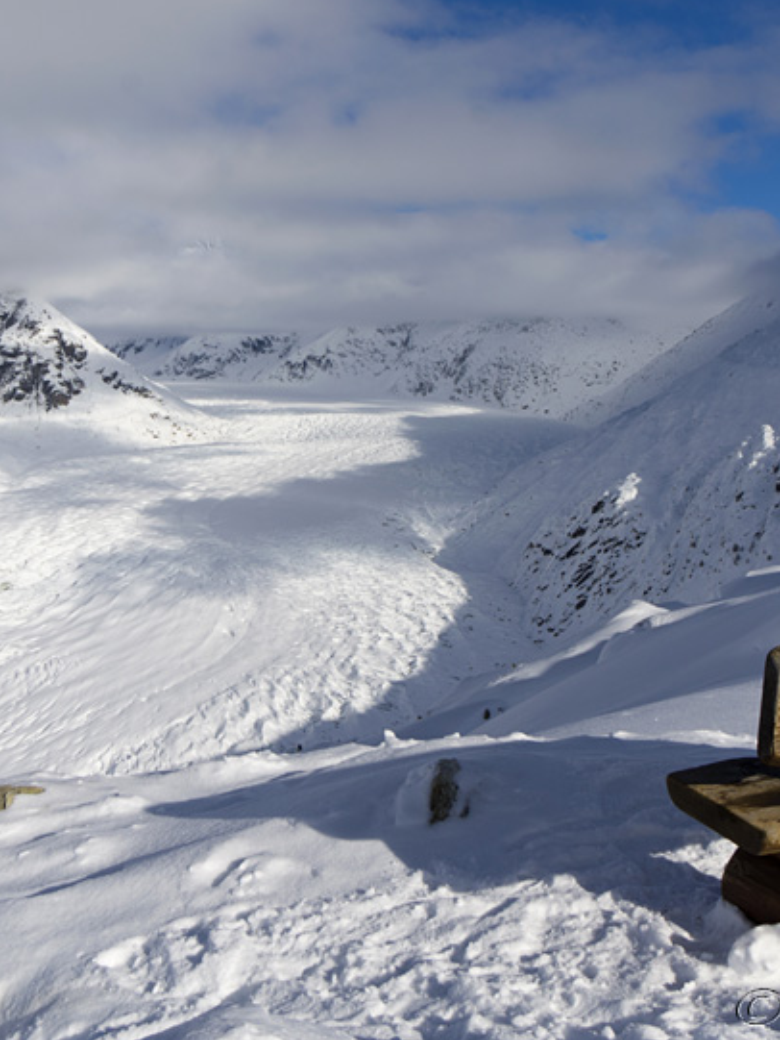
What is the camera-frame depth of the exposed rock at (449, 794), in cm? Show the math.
Opposite edges: (441, 758), (444, 820)
Real span across the line of sight ≈ 31.3 cm
Span in pixels = sqrt((444 - 441)^2 + (820 - 758)^2) = 62 px
Focal length ≈ 920 px
Distance = focal length * real span / span in pixels = 920 * 31.3 / 62 = 464.5 cm
